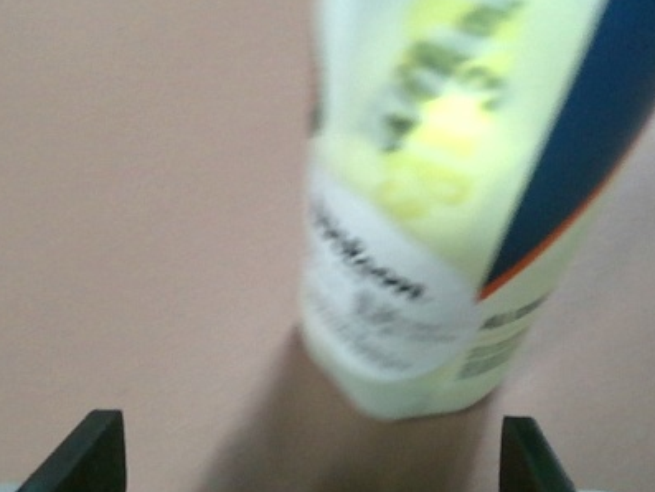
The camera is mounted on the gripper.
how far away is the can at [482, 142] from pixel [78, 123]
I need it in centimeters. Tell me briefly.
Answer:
The estimated distance from the can at [482, 142] to pixel [78, 123] is 23 cm.
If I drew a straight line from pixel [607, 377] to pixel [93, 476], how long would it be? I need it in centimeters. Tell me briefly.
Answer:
A straight line from pixel [607, 377] to pixel [93, 476] would be 17 cm long.
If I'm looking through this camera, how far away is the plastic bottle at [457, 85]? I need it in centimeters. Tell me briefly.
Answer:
The distance between the lens and the plastic bottle at [457, 85] is 10 cm.
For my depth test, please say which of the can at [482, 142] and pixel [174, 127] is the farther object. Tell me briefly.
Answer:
Ranking the can at [482, 142] and pixel [174, 127] by depth, the farther comes out as pixel [174, 127].
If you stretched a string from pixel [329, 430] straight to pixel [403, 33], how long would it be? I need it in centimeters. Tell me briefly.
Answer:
Pixel [329, 430] and pixel [403, 33] sit about 14 cm from each other.
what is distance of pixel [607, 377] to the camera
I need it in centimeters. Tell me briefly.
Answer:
From where the picture was taken, pixel [607, 377] is about 23 cm away.
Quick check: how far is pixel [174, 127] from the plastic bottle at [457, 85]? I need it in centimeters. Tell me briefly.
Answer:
The plastic bottle at [457, 85] lies at a distance from pixel [174, 127] of about 21 cm.
